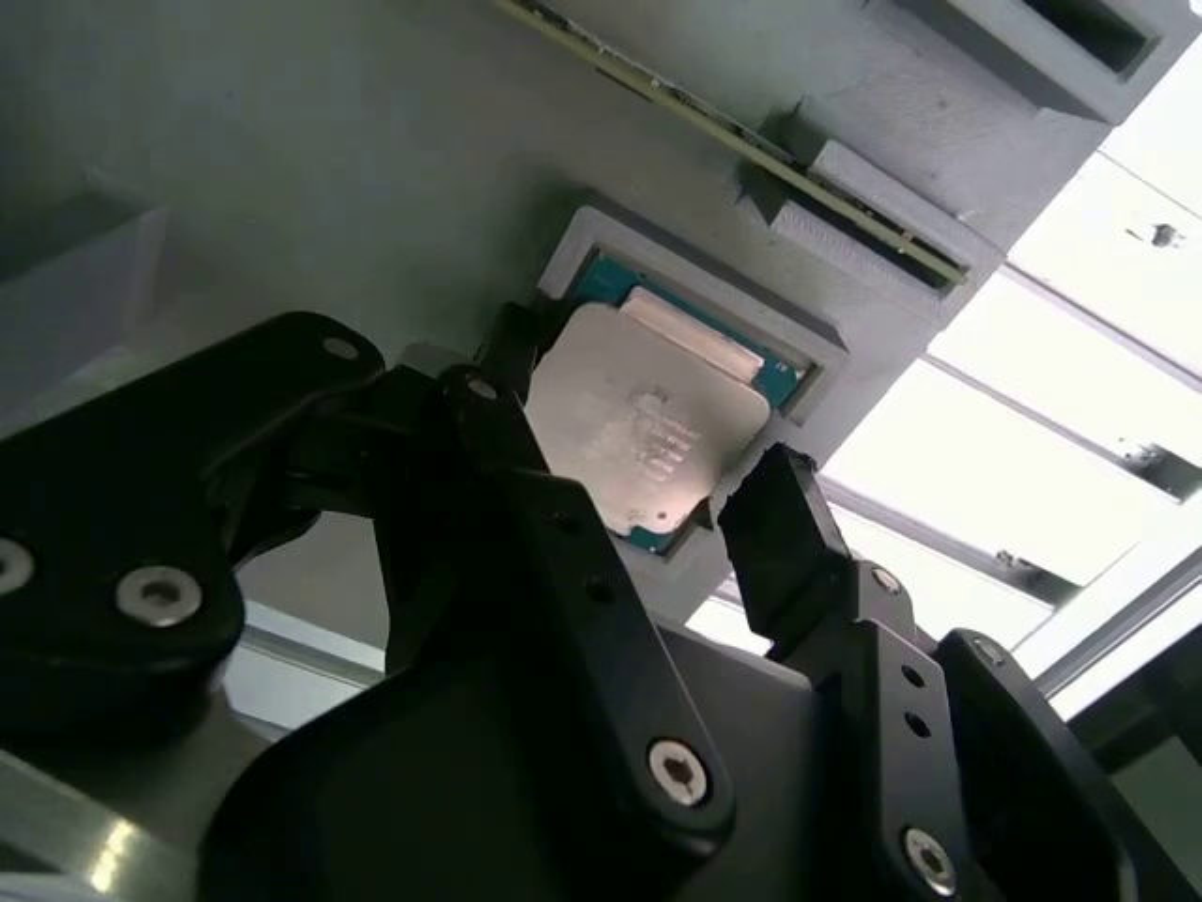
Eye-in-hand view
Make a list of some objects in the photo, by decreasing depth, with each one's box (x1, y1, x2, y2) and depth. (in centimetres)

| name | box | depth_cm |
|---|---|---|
| gray plastic block | [539, 201, 849, 581] | 13.7 |
| gray plastic block | [0, 195, 167, 417] | 12.5 |
| gray plastic block | [746, 118, 1005, 325] | 10.9 |
| green RAM stick | [496, 0, 967, 286] | 10.8 |
| gray plastic block | [900, 0, 1202, 126] | 10.0 |

